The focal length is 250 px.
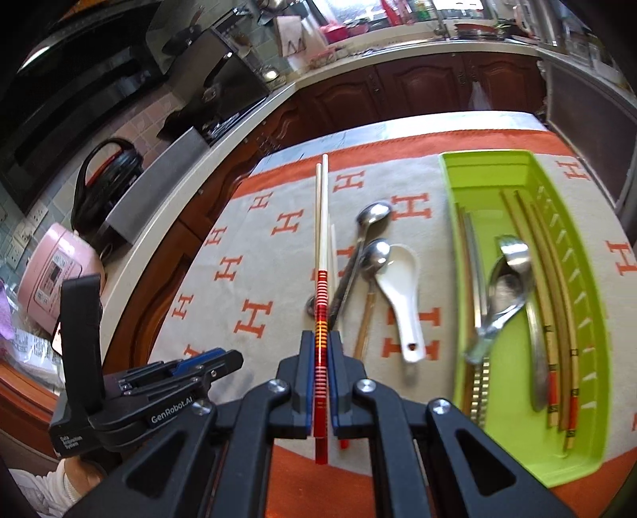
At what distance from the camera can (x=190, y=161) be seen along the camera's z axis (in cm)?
52.6

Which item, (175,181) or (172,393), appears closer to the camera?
(172,393)

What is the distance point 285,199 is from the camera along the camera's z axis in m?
0.391

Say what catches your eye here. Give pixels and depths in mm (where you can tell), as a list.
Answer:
- fork (514, 255): 151 mm
- pink cooker (56, 275)
- tray (486, 171): 211 mm
- black pot (108, 171)
- pale counter (167, 223): 439 mm

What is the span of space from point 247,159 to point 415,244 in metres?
0.610

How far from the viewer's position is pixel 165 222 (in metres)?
0.433

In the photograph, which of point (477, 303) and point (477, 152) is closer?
point (477, 303)

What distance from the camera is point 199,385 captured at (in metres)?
0.128

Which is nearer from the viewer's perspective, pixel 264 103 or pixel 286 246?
pixel 286 246

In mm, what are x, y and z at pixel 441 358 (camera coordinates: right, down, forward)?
(93, 64, 162)

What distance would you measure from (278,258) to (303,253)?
3.8 cm

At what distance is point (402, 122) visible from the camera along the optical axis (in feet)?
1.318

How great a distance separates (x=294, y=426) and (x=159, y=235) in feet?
1.636

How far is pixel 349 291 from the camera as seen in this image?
0.770 ft

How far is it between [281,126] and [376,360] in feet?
2.893

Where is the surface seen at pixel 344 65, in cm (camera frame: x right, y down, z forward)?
(9.9, -84.1, 70.8)

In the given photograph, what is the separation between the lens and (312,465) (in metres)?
0.152

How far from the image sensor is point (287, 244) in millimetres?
318
